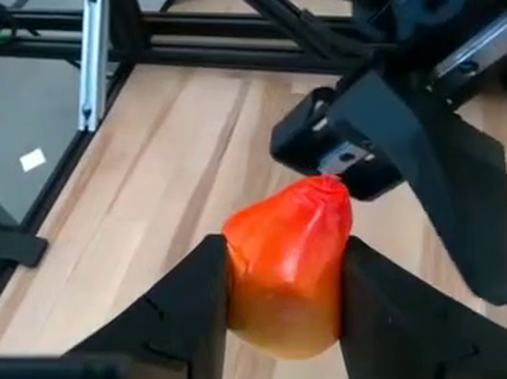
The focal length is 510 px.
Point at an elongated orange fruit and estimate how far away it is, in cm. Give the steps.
Position in the image: (286, 235)
Edge pixels: (286, 188), (286, 358)
Span in pixels = 358 − 188 = 170 px
True span ≈ 3.3 cm
Depth = focal length × true span ÷ span in pixels = 510 × 3.3 ÷ 170 = 9.9 cm
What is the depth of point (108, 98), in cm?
54.6
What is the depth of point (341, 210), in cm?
10.0
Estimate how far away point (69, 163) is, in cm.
49.1
